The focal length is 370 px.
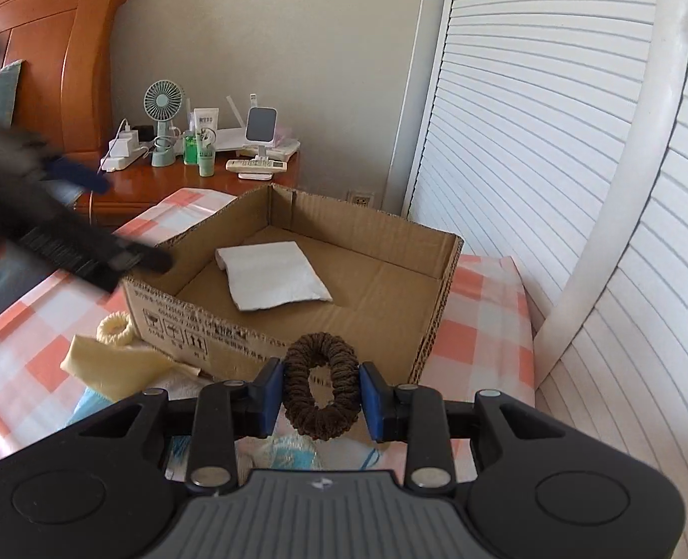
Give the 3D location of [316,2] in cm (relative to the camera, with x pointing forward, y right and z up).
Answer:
(78.6, -6.1, 73.6)

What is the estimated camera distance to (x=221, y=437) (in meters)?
0.068

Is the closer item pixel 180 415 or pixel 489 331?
pixel 180 415

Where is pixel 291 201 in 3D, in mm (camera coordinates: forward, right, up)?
(468, -67, 100)

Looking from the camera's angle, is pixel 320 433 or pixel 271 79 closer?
pixel 320 433

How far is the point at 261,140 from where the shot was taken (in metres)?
0.779

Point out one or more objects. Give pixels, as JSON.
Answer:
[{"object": "cardboard box", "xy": [235, 325]}]

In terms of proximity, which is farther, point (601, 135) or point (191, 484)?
point (601, 135)

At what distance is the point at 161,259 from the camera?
193 millimetres

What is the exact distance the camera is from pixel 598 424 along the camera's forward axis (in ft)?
0.923

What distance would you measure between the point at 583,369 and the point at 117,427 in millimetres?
395

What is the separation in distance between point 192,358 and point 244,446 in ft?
0.288

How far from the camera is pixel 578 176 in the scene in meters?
0.385

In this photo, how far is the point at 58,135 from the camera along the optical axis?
703 millimetres

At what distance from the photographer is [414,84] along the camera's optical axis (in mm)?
927

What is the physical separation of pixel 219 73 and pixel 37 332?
0.854 meters

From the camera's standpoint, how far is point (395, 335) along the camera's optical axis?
35.4 cm

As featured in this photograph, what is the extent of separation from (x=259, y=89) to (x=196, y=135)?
30.5 centimetres
